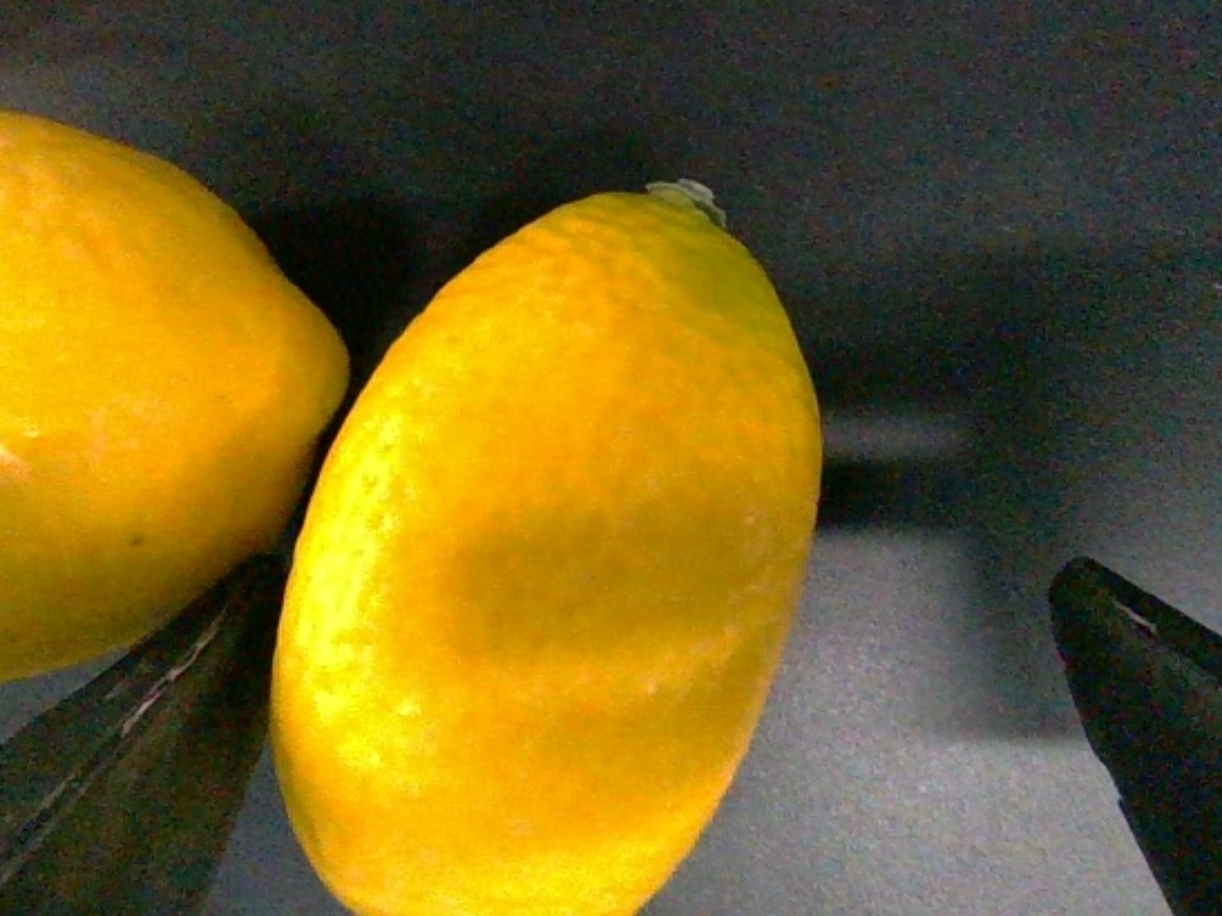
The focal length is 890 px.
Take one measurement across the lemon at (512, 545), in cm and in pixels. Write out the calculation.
True size: about 4.6 cm
Endpoints: (320, 481), (786, 637)
Size in the image = sqrt((786 - 320)^2 + (637 - 481)^2) = 491 px
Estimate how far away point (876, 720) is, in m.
0.128
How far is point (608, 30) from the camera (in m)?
0.130
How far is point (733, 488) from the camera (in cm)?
7.9
